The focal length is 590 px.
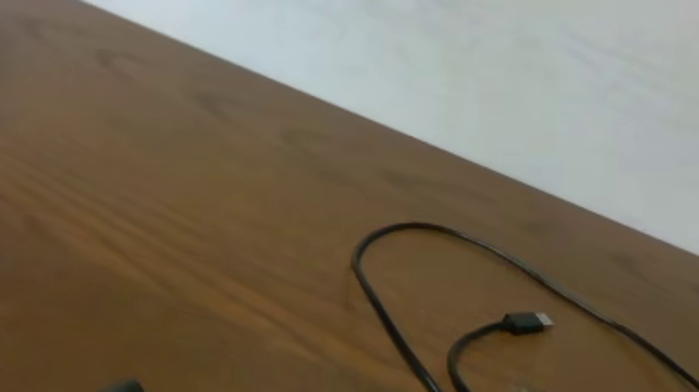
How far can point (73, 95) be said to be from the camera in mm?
523

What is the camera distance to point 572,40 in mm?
537

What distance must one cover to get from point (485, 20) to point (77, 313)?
42.6 cm

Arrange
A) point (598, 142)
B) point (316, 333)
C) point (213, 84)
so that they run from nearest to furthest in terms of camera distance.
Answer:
1. point (316, 333)
2. point (598, 142)
3. point (213, 84)

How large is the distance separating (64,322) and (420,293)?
8.19 inches

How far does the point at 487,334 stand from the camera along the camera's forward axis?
377 millimetres

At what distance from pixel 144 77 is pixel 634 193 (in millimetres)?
491

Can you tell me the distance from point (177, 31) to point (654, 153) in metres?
0.524

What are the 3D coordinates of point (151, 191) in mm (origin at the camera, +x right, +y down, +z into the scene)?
(-134, -2, 430)

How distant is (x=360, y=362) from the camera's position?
0.333 meters

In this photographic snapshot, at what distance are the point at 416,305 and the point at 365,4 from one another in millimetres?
338

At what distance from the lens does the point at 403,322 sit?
369 millimetres

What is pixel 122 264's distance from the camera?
1.184 feet

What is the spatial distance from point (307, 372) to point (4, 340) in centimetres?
14.3

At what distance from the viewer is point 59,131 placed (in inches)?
18.53

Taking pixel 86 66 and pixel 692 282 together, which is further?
pixel 86 66

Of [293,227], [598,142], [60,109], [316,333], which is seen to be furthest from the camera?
[598,142]

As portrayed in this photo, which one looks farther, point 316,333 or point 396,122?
point 396,122

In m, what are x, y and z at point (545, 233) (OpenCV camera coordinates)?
(0.177, 0.033, 0.512)

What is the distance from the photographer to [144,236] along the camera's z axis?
386mm

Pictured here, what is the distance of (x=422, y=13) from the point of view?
0.581 metres

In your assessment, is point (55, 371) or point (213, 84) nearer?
point (55, 371)

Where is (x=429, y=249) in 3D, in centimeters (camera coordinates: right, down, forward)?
(6.2, 4.1, 44.7)
